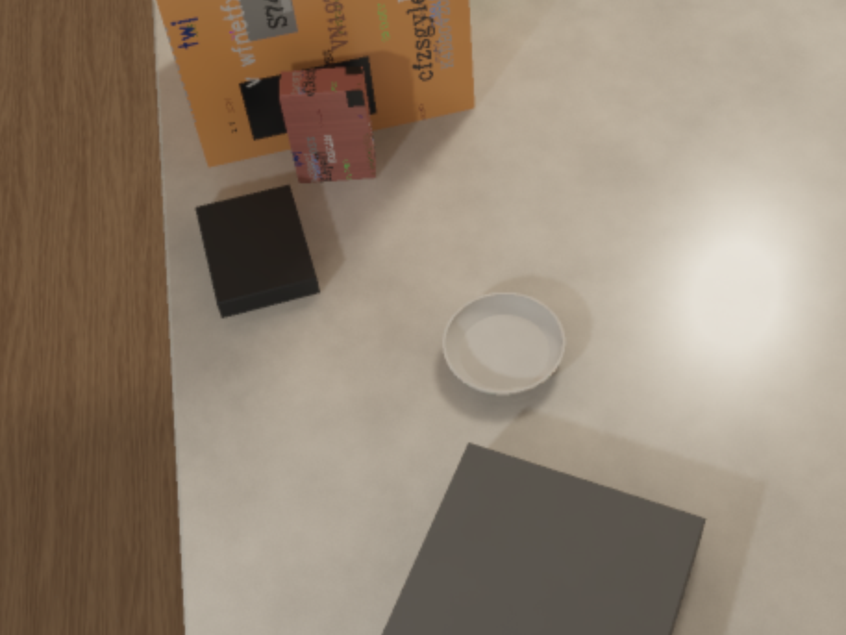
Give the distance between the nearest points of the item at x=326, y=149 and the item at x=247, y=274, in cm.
1.1 cm.
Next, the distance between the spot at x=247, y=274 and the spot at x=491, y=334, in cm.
12.5 cm.
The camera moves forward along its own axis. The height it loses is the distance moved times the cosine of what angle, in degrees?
36 deg.
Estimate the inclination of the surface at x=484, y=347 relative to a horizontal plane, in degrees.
0 deg.
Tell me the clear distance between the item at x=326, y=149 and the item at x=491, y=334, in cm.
10.5 cm.
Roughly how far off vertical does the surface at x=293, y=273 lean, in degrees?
88 deg.
